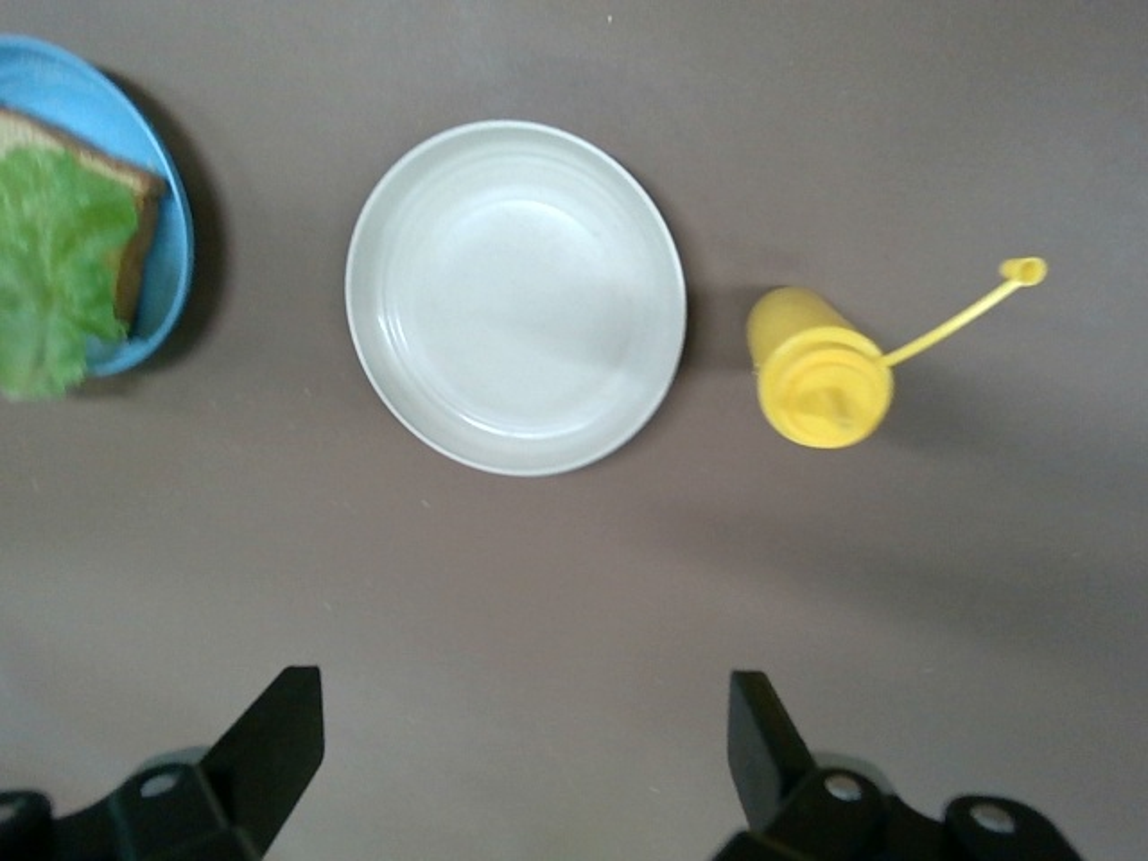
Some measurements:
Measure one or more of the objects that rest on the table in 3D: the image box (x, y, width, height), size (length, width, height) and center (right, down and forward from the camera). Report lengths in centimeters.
- yellow bottle: [746, 258, 302, 190]; [11.1, 4.5, 15.1]; [13.6, -4.4, 30.9] cm
- white plate: [346, 122, 339, 353]; [19.6, 19.5, 2.0]; [-3.6, -7.1, 40.7] cm

